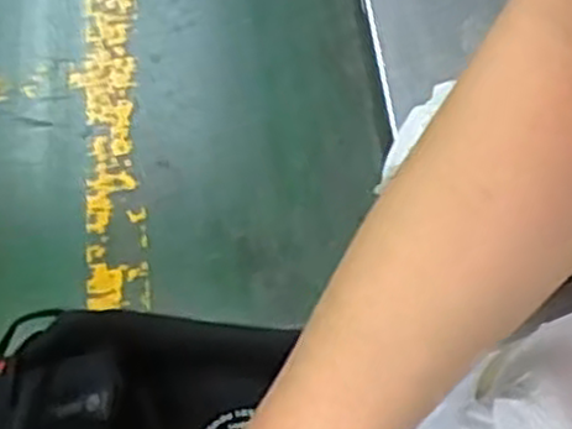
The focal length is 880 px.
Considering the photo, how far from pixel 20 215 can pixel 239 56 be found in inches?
7.15

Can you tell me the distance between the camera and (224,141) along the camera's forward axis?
1.947ft

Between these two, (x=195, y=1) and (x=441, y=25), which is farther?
(x=195, y=1)

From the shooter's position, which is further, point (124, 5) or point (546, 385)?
point (124, 5)

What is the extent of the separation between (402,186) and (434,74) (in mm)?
326

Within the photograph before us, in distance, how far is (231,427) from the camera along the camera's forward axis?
0.448 m

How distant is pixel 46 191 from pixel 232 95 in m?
0.136

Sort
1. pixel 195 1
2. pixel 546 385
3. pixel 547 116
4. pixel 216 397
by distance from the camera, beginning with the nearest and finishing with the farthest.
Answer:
pixel 547 116
pixel 546 385
pixel 216 397
pixel 195 1

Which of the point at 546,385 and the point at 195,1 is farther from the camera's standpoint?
the point at 195,1

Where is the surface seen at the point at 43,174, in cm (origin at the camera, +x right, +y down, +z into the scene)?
(-15.0, -2.4, 58.5)

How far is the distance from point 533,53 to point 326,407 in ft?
0.394

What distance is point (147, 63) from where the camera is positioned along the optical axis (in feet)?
2.067

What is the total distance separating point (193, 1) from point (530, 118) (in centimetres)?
44.6

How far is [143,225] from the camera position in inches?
22.03

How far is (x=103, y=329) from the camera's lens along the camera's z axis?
40.2 centimetres

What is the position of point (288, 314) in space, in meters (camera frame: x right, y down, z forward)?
(0.002, 0.061, 0.537)

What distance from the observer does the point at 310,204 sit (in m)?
0.561

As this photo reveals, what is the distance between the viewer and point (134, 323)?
0.409 metres

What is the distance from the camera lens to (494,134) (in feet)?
0.826

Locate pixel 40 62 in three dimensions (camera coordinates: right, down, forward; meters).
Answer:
(-0.165, -0.103, 0.642)

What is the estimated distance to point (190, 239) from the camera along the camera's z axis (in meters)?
0.553

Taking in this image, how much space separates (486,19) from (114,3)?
266mm

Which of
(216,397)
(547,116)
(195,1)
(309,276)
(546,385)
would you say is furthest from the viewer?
(195,1)
